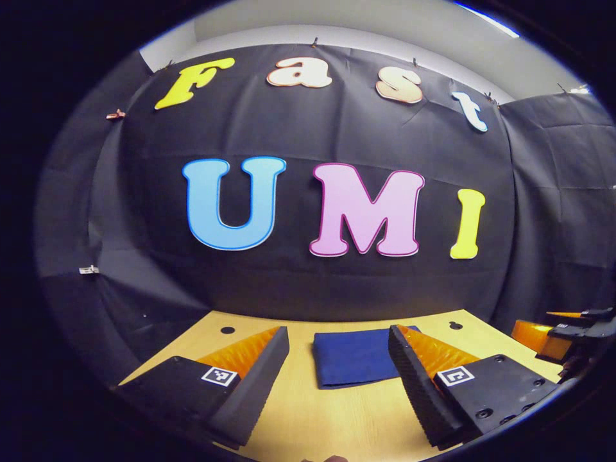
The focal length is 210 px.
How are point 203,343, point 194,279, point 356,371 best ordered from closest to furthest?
point 356,371 < point 203,343 < point 194,279

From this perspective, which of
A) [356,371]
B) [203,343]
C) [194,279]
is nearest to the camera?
[356,371]

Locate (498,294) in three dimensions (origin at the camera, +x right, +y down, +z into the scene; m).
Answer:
(0.926, 0.365, 0.636)

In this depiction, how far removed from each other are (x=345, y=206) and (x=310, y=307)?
0.41 metres

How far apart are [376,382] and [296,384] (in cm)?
20.7

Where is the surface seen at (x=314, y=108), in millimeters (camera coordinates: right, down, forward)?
(5, -465, 579)

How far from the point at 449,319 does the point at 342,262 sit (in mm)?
557

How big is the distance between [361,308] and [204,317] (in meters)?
0.62

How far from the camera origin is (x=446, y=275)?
629 mm

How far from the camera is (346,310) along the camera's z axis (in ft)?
2.20

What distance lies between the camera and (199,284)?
0.66 meters

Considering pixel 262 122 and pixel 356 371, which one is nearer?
pixel 356 371

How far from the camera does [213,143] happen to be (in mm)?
580

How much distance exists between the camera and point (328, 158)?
1.943 feet

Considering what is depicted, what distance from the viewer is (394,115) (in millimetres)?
576

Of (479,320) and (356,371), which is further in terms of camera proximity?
(479,320)

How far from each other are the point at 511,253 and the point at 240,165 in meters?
1.22

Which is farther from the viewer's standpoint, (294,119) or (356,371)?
(294,119)

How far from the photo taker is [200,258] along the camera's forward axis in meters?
0.63

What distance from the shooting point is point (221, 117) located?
0.57m

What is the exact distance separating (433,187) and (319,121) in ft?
1.51

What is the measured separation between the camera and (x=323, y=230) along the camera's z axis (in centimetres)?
60.4

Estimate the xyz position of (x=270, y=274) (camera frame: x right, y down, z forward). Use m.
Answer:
(-0.123, 0.156, 0.640)
